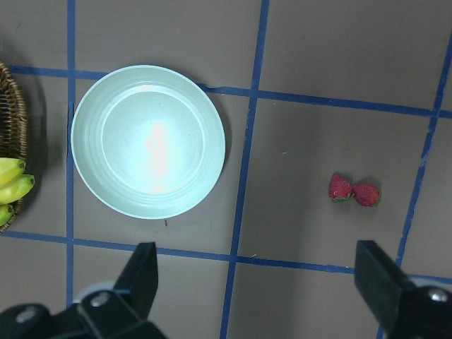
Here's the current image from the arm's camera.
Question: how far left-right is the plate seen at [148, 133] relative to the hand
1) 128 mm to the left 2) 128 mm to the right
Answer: 1) 128 mm to the left

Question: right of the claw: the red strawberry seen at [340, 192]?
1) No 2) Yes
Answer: 2) Yes

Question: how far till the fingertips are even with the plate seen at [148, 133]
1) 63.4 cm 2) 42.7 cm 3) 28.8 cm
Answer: 3) 28.8 cm

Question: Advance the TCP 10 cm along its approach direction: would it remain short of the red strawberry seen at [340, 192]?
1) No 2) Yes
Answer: 2) Yes

